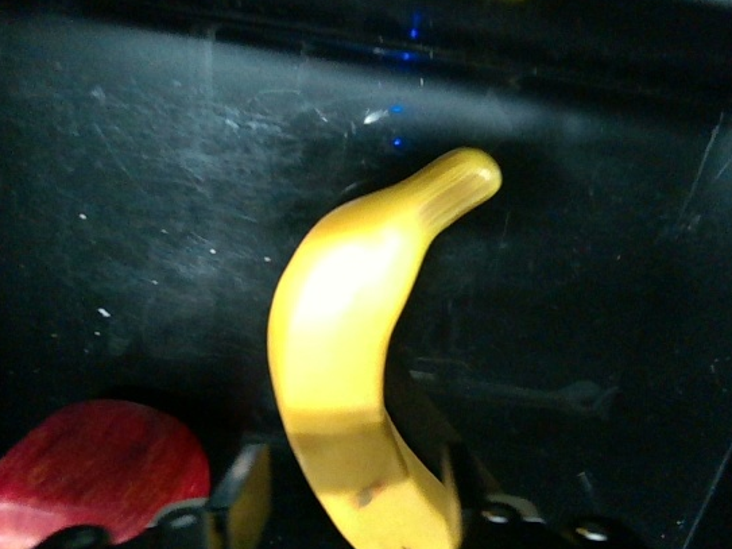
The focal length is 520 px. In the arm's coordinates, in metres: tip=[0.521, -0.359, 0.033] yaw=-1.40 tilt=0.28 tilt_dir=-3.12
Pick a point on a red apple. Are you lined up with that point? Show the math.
Red apple: at (82, 482)
Spot straight below the gripper: (357, 465)
Offset right in the image ~ -0.079 m
Offset up in the image ~ 0.007 m (measured in the arm's xy plane; from this camera angle, the point appears below the landing spot)
Image right, in the arm's axes = (cos(yaw), sin(yaw)) = (cos(-1.40), sin(-1.40)) = (0.170, -0.985)
Image up, in the arm's axes = (-sin(yaw), cos(yaw)) = (0.985, 0.170)
Move = offset right * image right + offset up * image up = -0.079 * (0.170, -0.985) + 0.007 * (0.985, 0.170) = (-0.007, 0.079) m
Goal = tip + move = (0.521, -0.359) + (-0.007, 0.079) = (0.514, -0.280) m
Distance to move = sqrt((-0.007)**2 + 0.079**2) = 0.079 m
Lined up (within 0.02 m)? 0.079 >= 0.02, so no
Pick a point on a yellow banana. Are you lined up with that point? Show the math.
Yellow banana: at (360, 333)
Spot straight below the gripper: (357, 465)
Offset right in the image ~ 0.003 m
Offset up in the image ~ 0.044 m
Image right, in the arm's axes = (cos(yaw), sin(yaw)) = (cos(-1.40), sin(-1.40)) = (0.170, -0.985)
Image up, in the arm's axes = (-sin(yaw), cos(yaw)) = (0.985, 0.170)
Move = offset right * image right + offset up * image up = 0.003 * (0.170, -0.985) + 0.044 * (0.985, 0.170) = (0.044, 0.005) m
Goal = tip + move = (0.521, -0.359) + (0.044, 0.005) = (0.565, -0.354) m
Distance to move = sqrt(0.044**2 + 0.005**2) = 0.044 m
Lined up (within 0.02 m)? 0.044 >= 0.02, so no
